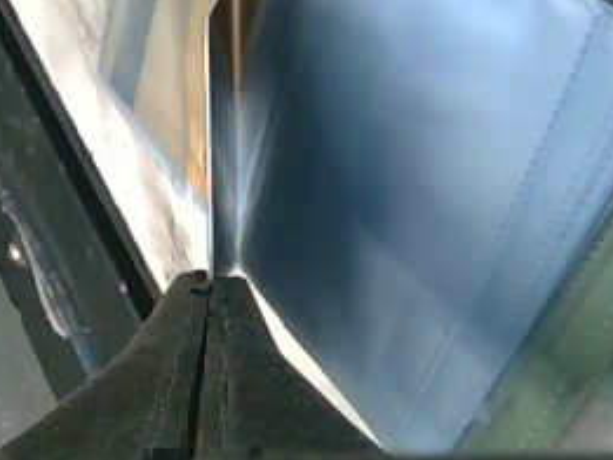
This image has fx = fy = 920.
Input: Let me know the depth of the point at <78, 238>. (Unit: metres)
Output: Depth: 0.347 m.
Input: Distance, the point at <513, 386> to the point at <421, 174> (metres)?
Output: Close to 0.037 m.
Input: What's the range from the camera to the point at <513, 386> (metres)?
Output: It's about 0.149 m away.
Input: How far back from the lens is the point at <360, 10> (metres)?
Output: 0.157 m, roughly.
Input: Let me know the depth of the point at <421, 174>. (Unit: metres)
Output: Somewhere near 0.154 m.
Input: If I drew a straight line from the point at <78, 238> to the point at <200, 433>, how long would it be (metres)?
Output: It's about 0.273 m.
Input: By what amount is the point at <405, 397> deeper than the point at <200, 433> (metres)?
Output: 0.082 m more distance.
